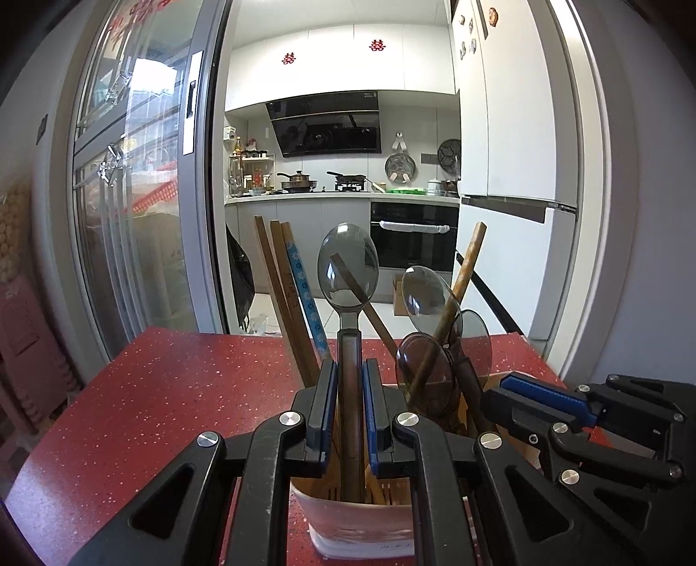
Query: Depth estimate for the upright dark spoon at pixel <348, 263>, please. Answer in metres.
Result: roughly 0.141 m
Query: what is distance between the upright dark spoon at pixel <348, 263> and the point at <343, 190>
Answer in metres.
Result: roughly 1.963 m
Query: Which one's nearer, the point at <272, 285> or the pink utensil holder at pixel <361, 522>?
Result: the pink utensil holder at pixel <361, 522>
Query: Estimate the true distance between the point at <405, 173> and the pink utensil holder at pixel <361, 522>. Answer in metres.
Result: roughly 2.294 m
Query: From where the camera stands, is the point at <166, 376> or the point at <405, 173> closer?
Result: the point at <166, 376>
